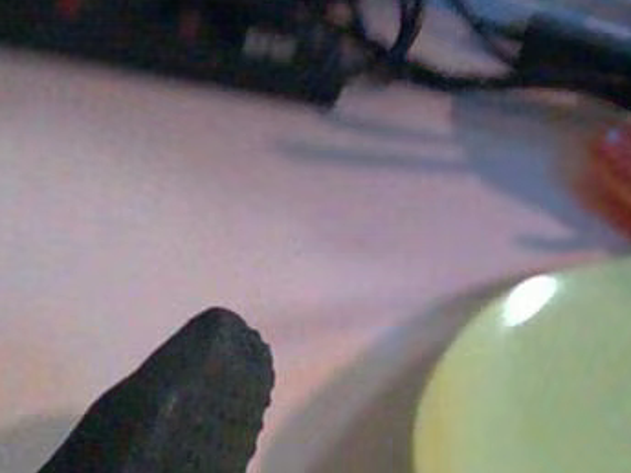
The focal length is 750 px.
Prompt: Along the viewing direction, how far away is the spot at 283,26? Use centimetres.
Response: I'd say 37.6 centimetres.

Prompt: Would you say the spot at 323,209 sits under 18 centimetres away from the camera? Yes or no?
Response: no

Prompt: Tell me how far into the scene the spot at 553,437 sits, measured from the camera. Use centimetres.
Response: The spot at 553,437 sits about 17.8 centimetres away.

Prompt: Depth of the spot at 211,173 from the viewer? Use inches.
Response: 11.3 inches.

